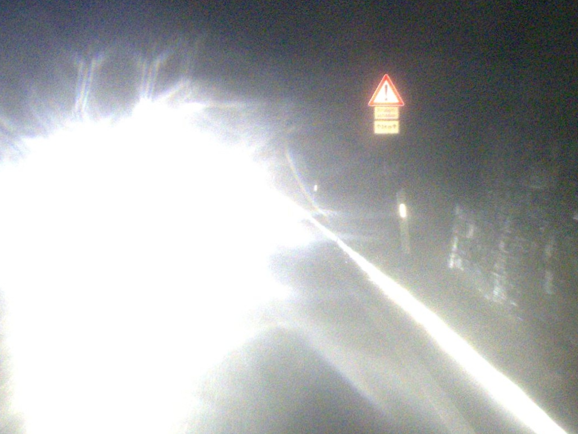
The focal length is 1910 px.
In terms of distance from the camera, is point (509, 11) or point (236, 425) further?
point (509, 11)

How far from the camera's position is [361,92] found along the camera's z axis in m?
44.6

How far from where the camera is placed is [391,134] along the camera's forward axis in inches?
1758

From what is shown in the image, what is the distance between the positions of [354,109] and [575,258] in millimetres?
29561

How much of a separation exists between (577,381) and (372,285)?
11249 millimetres

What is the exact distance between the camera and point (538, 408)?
453 inches

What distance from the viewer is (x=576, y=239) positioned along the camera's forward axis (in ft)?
49.8

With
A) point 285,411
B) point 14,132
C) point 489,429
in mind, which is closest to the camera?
point 489,429

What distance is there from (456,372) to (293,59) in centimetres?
3119

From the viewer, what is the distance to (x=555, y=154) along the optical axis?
16.9 m

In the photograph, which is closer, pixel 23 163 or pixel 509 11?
pixel 509 11

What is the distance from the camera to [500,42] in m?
44.4

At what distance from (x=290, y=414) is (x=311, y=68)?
33.4 metres

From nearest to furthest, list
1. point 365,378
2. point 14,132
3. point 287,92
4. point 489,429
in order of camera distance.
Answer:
point 489,429 < point 365,378 < point 287,92 < point 14,132

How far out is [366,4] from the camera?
1749 inches

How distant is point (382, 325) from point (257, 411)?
5510mm

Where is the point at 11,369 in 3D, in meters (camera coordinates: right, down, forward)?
(-2.08, 1.13, 14.29)

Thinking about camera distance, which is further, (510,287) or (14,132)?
(14,132)

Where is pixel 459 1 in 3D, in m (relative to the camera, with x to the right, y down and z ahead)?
(4.34, -5.46, 48.75)

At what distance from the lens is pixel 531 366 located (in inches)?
512

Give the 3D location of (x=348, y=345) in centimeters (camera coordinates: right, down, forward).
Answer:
(48, 103, 1552)

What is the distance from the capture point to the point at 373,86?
44627 millimetres

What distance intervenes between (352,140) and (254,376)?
31.2 metres
